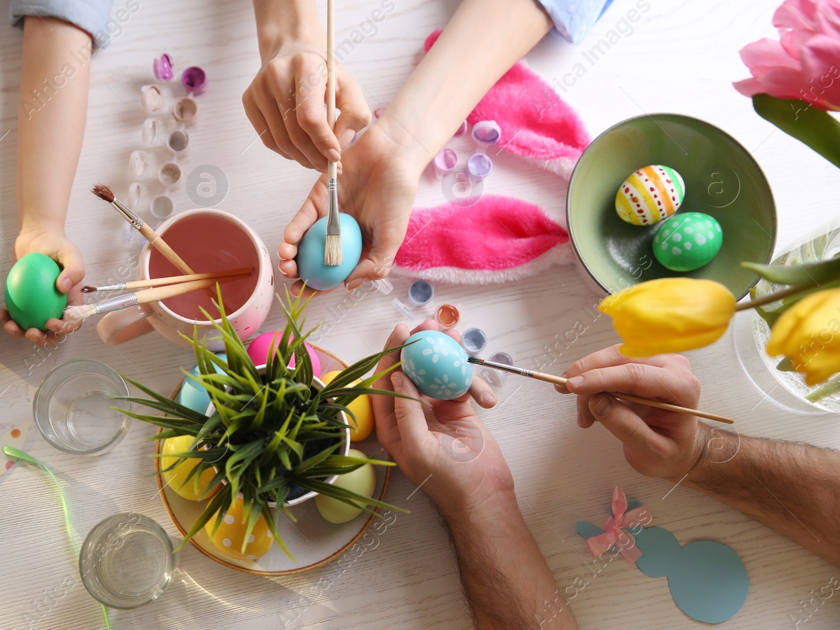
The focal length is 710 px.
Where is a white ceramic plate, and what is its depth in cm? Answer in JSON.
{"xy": [299, 533], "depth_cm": 49.0}
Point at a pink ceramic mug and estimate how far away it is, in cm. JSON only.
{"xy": [202, 255], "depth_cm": 52.0}
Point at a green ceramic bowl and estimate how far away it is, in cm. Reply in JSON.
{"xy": [706, 193], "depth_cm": 54.3}
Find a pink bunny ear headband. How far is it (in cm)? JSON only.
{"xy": [496, 216], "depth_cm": 56.6}
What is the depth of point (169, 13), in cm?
60.5
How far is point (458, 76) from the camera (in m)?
0.557
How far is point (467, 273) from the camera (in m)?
0.553
